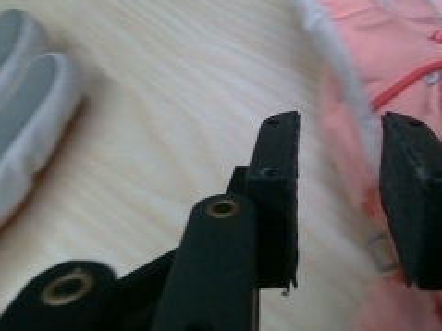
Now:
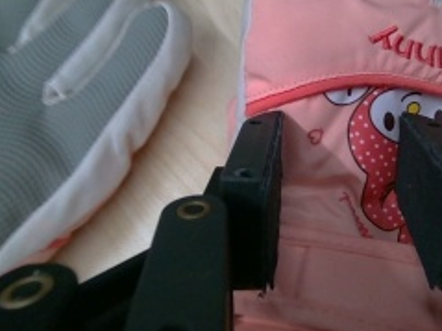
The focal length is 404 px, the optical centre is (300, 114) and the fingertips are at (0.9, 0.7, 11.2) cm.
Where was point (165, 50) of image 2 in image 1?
[58, 89]
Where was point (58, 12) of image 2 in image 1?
out of view
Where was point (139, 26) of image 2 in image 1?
[34, 73]
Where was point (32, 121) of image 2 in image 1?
out of view
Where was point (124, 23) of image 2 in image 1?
[20, 72]
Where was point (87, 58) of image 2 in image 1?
out of view
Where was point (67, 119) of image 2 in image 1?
out of view
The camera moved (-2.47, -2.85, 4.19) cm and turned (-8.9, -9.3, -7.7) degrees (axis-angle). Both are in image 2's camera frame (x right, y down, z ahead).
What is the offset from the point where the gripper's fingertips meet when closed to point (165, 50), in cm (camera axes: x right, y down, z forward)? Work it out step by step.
Same point in image 1: (58, 89)
Lens distortion: small
With the camera's turn undone = (58, 89) rotated by (8.9, 9.3, 7.7) degrees = (144, 3)
Parallax in y = 3 − 50 = -47 px
Pixels from centre = 3 − 114 = -111 px
Depth = (focal length × move down − pixels from centre × move ahead) / parallax = (404 × (-2.85) − (-111) × 4.19) / (-47) = (-1151.4 − (-465.09)) / (-47) = -686.31 / (-47) = 14.6 cm
Right of the camera = (x − centre x) × depth / focal length = (165 − 300) × 14.6 / 404 = -4.9 cm
Down from the camera = (y − centre y) × depth / focal length = (50 − 114) × 14.6 / 404 = -2.3 cm
Offset = (right, down, depth) − fingertips = (-4.9, -2.3, 14.6) − (0.9, 0.7, 11.2) = (-5.8, -3.0, 3.4) cm
Would closing now pinch that exact spot? no
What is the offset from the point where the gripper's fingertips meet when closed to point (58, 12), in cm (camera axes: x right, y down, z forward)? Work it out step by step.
Same point in image 1: out of view, so can't triangulate
Estimated depth ≈ 14.8 cm
Right of the camera = (x − centre x) × depth / focal length = (58 − 300) × 14.8 / 404 = -8.9 cm
Down from the camera = (y − centre y) × depth / focal length = (12 − 114) × 14.8 / 404 = -3.7 cm
Offset = (right, down, depth) − fingertips = (-8.9, -3.7, 14.8) − (0.9, 0.7, 11.2) = (-9.8, -4.4, 3.6) cm
Would closing now pinch that exact spot? no
